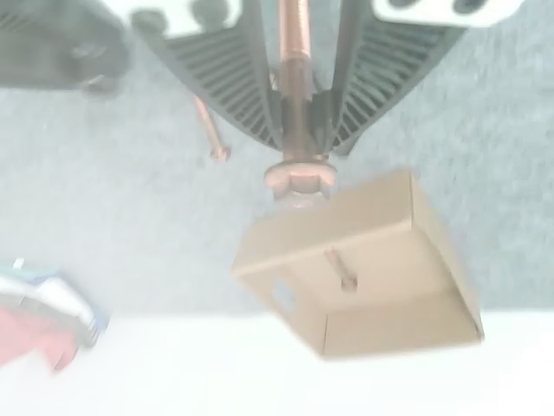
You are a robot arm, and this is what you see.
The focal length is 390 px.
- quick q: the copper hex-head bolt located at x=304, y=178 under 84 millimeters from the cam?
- No.
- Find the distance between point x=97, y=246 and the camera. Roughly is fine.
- 542 millimeters.
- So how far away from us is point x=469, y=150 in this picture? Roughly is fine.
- 322 millimeters.
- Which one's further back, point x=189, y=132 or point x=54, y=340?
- Point x=54, y=340.
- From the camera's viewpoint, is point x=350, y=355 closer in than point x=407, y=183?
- No.
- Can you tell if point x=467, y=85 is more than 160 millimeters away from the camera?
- Yes.
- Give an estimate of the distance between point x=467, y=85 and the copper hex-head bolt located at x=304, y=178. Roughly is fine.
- 231 millimeters.
